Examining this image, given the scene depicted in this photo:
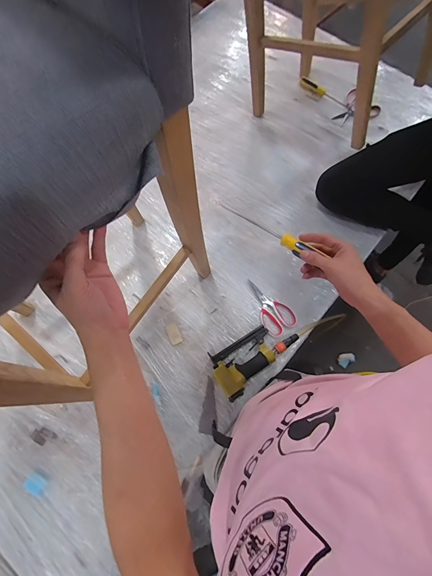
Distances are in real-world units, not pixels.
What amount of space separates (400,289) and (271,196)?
1.084 m

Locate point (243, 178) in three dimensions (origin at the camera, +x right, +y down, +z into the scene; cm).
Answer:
(9.6, -37.8, 103.7)

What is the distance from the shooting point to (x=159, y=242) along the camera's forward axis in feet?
3.160

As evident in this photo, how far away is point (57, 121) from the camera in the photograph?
23.4 centimetres

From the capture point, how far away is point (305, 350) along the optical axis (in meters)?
1.441

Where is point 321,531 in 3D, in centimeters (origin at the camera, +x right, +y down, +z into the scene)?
(6.4, 14.8, 18.2)

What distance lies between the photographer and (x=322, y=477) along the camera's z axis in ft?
0.714

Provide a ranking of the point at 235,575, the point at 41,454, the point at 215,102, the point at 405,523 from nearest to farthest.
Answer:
the point at 405,523 → the point at 235,575 → the point at 41,454 → the point at 215,102

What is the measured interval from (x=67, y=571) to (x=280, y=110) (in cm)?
151.5

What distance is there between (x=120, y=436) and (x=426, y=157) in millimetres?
1046

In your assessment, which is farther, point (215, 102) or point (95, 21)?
point (215, 102)

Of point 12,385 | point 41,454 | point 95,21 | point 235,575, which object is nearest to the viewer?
point 235,575

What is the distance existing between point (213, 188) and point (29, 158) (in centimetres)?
86.4

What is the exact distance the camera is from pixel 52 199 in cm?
24.3

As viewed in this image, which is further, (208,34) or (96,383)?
(208,34)

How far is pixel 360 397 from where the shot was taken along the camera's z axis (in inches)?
10.86

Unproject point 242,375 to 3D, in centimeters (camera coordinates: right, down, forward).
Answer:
(7.1, 23.2, 79.7)

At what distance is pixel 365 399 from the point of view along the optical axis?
26.8cm

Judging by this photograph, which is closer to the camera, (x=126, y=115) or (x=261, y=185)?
(x=126, y=115)

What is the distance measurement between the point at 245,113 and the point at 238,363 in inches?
36.48

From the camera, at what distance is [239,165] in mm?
1056

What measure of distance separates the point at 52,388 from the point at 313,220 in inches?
34.65

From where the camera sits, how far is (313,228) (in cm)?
100.3
